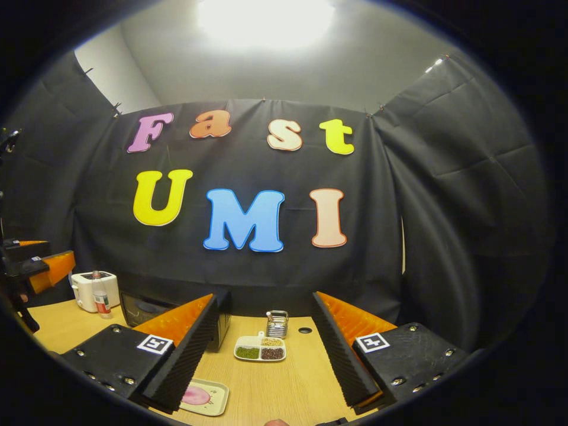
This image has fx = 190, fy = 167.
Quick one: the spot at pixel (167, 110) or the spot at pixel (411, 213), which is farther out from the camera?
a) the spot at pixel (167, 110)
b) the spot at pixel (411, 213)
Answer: a
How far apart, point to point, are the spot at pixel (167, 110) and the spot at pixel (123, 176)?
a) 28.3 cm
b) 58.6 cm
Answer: b
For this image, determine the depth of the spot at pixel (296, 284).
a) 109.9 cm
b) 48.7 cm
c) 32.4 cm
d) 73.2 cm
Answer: d
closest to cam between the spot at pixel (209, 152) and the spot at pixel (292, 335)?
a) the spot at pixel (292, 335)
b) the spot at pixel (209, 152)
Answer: a
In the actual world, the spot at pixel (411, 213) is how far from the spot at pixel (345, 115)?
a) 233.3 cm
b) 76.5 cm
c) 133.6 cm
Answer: b
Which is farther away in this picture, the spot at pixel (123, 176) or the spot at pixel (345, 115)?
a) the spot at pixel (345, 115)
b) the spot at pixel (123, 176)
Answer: a
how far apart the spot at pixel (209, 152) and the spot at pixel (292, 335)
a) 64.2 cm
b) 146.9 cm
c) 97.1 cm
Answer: c
